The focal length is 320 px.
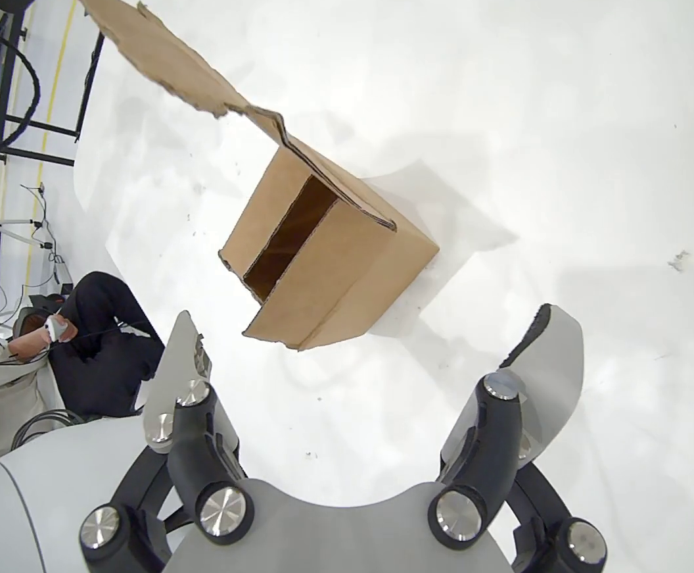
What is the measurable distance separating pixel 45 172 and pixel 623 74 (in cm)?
368.6

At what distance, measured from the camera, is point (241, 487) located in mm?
62

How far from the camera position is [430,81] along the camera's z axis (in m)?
0.20

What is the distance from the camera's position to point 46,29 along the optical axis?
2.24 metres

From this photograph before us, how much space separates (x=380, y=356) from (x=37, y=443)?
0.43 meters

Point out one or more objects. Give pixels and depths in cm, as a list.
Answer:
- carton [332,255]: 14.5 cm

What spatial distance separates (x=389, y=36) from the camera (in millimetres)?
209

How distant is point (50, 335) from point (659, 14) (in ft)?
4.33

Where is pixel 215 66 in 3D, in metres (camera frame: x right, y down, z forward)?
(-0.134, -0.221, 0.314)

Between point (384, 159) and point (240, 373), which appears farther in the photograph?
point (240, 373)

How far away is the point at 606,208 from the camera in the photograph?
148mm

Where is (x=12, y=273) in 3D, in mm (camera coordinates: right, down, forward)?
(-2659, -107, 2423)

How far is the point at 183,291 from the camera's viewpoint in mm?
367

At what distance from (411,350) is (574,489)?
12.1cm

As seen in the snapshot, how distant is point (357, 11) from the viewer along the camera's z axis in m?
0.22

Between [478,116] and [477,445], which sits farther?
[478,116]

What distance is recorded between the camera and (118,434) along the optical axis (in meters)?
0.40

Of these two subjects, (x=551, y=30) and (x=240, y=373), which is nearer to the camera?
(x=551, y=30)
